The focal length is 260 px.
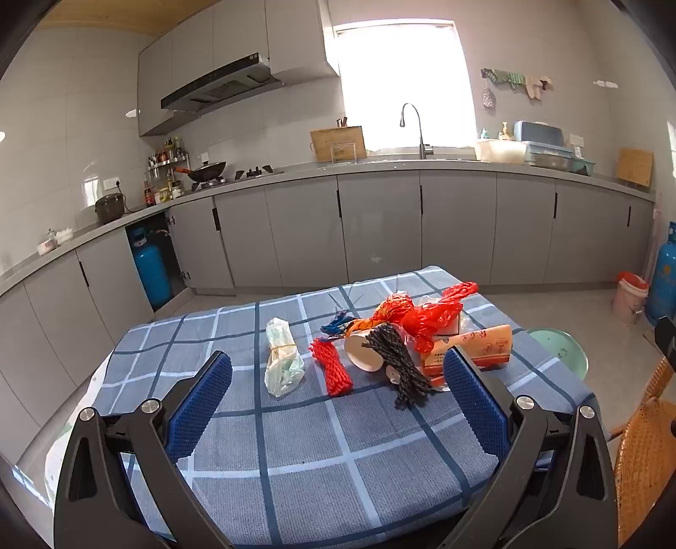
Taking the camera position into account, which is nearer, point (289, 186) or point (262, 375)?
point (262, 375)

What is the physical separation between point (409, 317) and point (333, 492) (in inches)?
9.79

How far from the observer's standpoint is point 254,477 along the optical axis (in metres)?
0.24

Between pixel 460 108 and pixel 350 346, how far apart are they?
73.02 inches

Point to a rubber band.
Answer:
[284,348]

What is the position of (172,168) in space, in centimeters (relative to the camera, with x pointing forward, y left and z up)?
(195.6, 152.7, 102.3)

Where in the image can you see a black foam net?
(397, 365)

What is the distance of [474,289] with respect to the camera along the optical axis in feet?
1.18

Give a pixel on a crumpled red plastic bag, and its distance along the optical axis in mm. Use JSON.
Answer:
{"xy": [435, 315], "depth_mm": 340}

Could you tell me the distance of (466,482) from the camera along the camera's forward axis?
19.4 cm

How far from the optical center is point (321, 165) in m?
1.71

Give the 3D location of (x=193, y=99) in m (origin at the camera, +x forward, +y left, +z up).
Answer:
(1.456, 1.099, 1.384)

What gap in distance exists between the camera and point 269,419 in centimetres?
32.4

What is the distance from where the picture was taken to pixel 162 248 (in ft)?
5.59

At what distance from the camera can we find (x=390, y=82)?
1445 mm

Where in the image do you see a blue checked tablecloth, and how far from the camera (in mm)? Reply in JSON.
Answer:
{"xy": [320, 465], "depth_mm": 253}

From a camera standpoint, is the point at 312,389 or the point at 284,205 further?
the point at 284,205

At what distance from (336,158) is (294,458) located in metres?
1.74

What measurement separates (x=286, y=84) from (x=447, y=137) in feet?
4.06

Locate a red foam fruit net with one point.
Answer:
(331, 368)

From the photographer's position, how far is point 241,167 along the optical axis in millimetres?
1943

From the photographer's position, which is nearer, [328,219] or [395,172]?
[395,172]
